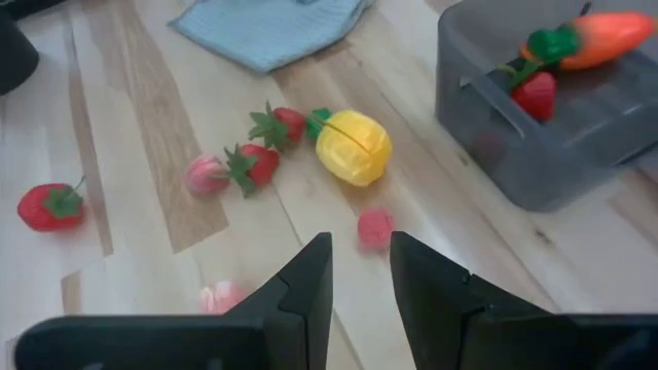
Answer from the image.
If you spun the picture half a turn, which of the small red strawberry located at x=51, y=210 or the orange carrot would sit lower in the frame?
the orange carrot

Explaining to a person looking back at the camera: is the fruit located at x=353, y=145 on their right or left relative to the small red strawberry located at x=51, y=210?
left

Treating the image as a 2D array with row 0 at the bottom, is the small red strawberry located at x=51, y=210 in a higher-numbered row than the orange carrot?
no

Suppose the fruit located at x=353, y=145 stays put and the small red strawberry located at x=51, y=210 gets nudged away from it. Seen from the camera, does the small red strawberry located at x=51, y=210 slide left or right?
left

